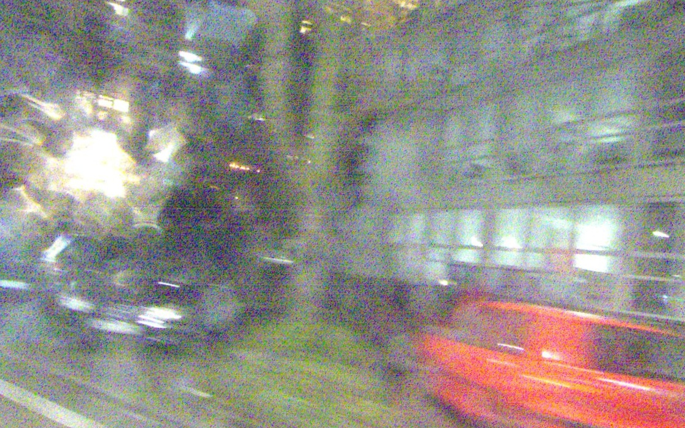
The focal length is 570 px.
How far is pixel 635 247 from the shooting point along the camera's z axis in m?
13.9

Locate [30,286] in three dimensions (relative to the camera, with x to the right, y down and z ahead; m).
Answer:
(-5.21, 1.20, 10.30)

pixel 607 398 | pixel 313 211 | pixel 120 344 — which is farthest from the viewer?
pixel 313 211

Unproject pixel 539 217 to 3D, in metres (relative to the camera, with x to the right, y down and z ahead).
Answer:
(6.11, 0.08, 17.36)

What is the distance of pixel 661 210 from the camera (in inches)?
580

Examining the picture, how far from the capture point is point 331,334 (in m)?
8.76

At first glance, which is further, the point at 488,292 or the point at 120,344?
the point at 488,292

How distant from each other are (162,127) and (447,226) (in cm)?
3477

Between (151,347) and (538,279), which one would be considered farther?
(538,279)

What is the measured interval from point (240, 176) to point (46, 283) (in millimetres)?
4903

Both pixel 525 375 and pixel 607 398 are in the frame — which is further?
pixel 525 375

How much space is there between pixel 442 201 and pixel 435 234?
58.8 inches

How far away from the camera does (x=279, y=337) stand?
332 inches

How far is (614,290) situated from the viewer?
14.2 meters

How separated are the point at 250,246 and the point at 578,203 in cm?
929

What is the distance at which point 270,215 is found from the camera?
49.1 feet

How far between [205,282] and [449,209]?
13880 millimetres

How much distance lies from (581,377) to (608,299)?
37.0 feet

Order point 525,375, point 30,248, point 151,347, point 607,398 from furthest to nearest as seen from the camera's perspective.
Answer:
point 30,248, point 151,347, point 525,375, point 607,398

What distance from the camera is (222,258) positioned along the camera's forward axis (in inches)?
699

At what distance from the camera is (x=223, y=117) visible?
17302 millimetres

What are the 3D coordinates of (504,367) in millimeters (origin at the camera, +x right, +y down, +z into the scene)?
(1496, 1365, 5088)

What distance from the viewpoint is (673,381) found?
4344 mm
